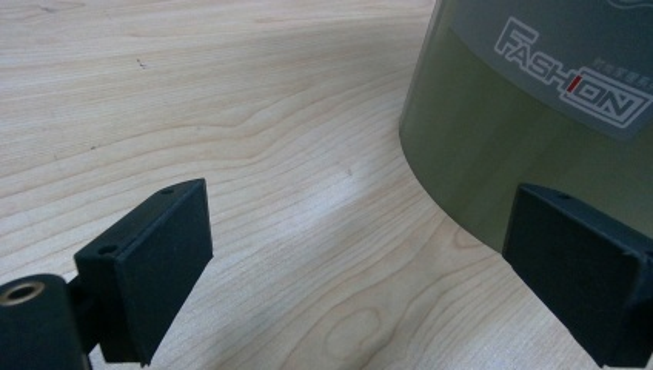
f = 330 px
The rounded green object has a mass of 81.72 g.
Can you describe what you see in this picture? Two black gripper fingers are held above a light wood-grain surface, with a rounded olive-green and grey object with FASHION printed on it at the upper right.
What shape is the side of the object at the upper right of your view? Curved, like a cylinder
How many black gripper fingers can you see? You can see two black gripper fingers.
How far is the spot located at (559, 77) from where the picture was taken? 10.1 cm
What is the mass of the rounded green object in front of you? The rounded green object has a mass of 81.72 g.
